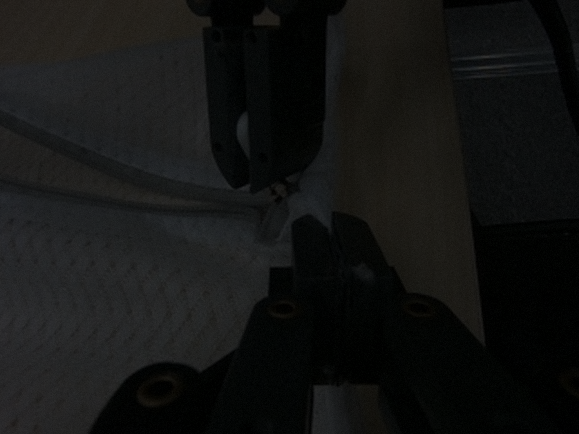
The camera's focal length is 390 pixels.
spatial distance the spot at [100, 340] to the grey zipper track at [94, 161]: 3 inches
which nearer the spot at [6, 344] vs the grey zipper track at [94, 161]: the spot at [6, 344]
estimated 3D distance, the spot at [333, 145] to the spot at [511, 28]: 53 inches
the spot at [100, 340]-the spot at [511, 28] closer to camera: the spot at [100, 340]
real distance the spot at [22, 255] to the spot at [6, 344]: 1 inch
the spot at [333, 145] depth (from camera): 6 inches
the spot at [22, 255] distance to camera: 5 inches
